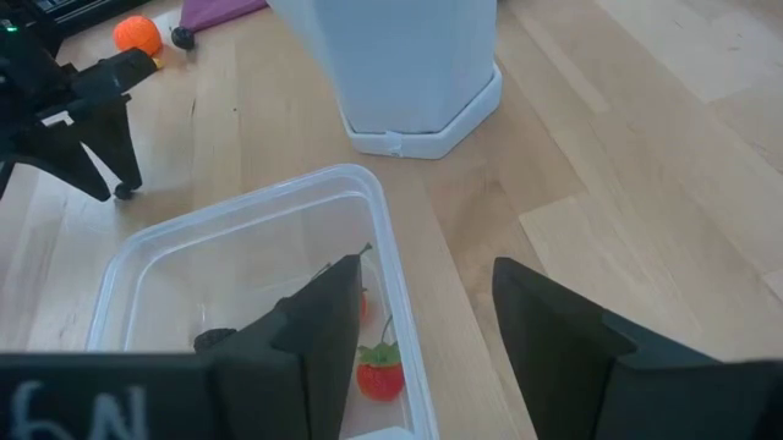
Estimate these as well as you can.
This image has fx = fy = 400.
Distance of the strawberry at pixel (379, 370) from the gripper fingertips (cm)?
12 centimetres in a straight line.

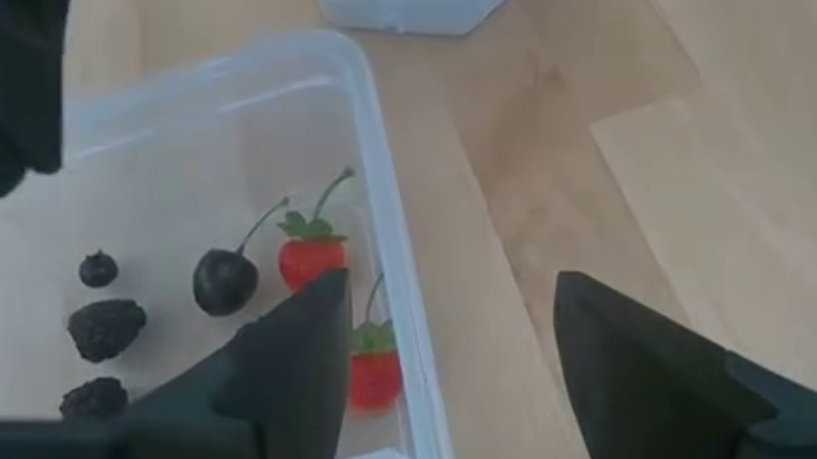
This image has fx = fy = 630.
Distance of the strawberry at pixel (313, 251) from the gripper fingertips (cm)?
12 centimetres in a straight line.

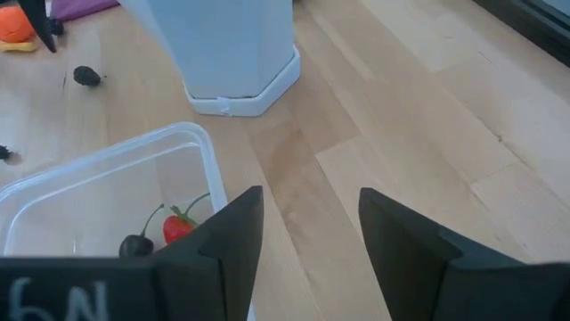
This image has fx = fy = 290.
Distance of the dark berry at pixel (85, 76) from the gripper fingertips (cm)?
35 centimetres in a straight line.

